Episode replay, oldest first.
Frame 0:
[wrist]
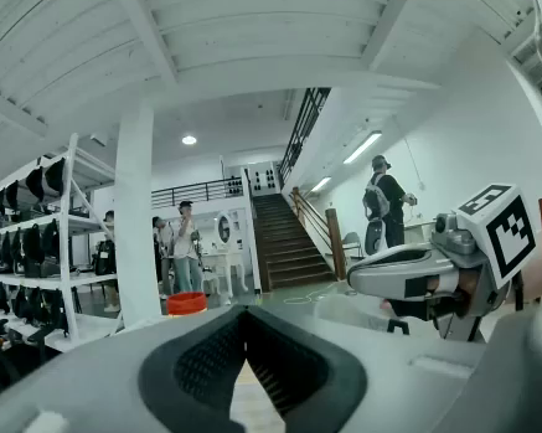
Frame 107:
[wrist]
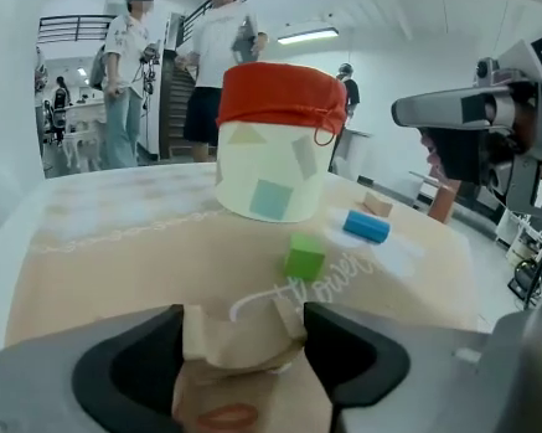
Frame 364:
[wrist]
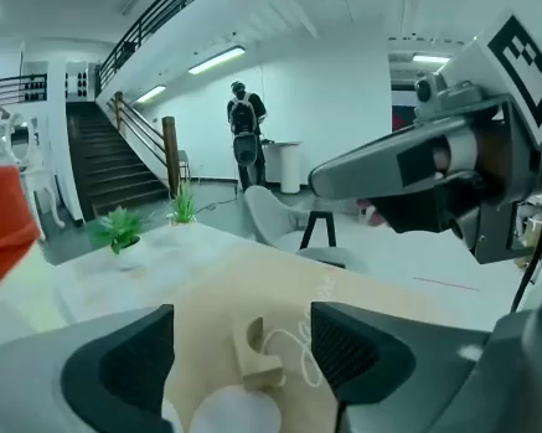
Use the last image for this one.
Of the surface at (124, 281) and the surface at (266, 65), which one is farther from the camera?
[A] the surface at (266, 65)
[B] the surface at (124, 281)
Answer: A
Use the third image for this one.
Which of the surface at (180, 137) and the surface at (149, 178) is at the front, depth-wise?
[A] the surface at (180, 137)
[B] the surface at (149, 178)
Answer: B
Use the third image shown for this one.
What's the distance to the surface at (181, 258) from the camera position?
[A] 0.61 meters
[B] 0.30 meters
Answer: B
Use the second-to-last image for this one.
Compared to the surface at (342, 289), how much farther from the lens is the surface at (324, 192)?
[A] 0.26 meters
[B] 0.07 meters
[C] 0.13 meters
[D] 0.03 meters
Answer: A
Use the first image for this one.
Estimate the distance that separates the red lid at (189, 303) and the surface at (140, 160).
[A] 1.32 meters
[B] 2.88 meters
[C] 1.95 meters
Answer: A
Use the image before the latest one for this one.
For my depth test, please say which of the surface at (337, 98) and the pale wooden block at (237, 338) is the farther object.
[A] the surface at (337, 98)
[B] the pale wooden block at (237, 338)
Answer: A
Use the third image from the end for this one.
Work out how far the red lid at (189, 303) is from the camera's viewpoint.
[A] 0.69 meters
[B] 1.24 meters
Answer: A
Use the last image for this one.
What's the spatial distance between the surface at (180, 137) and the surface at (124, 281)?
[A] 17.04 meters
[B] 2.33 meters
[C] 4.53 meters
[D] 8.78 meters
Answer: C
